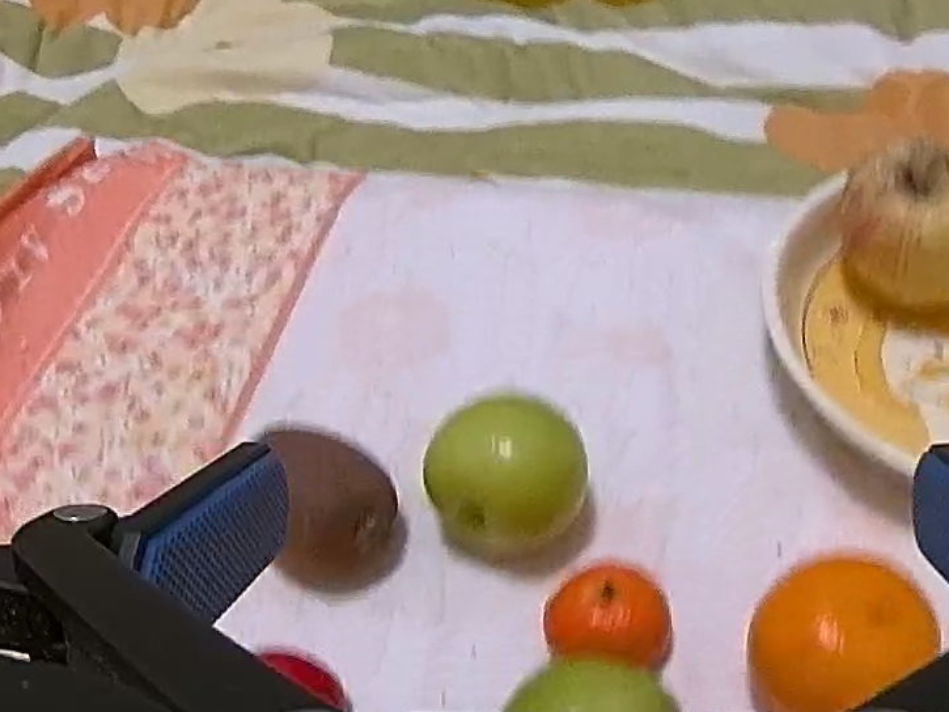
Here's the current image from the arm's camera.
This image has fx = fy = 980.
Of two statements, 'the large orange at pixel (843, 624) is left of the centre' and 'the large orange at pixel (843, 624) is right of the centre', which is false, the first or the second?
A) the second
B) the first
B

A caption banner slides in from one edge of the photo. From which edge, top or bottom, must it come to cover the large orange at pixel (843, 624) before the green apple at pixel (501, 458)?
A) top
B) bottom
B

Sorting the large orange at pixel (843, 624) and the green apple at pixel (501, 458) by pixel x in ascending order, which comes first, the green apple at pixel (501, 458) or the large orange at pixel (843, 624)?
A) the green apple
B) the large orange
A

For a loop over y counting down from height-1 in top-left-origin pixel coordinates, which is reached first, the green apple at pixel (501, 458) or the large orange at pixel (843, 624)?
A) the green apple
B) the large orange
B

